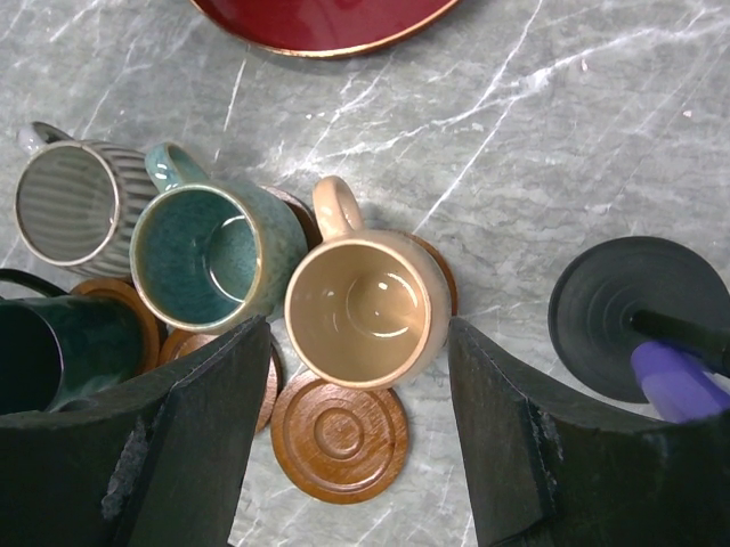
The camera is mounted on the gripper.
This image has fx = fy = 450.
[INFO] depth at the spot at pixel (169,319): 0.28 m
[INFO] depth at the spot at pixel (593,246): 0.32 m
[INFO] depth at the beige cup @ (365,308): 0.34 m
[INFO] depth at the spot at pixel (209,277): 0.35 m
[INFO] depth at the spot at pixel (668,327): 0.25 m
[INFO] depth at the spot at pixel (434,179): 0.34 m
